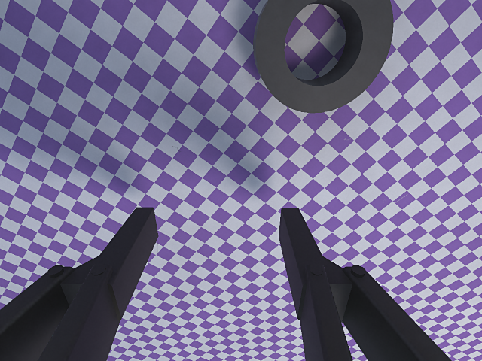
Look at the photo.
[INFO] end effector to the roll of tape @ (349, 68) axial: 6 millimetres
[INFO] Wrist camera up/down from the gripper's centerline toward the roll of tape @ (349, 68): up
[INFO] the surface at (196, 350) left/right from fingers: left: 31 millimetres
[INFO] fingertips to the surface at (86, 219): 97 millimetres
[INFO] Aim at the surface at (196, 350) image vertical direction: down
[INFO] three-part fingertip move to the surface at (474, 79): right: 132 millimetres, up: 70 millimetres, forward: 25 millimetres
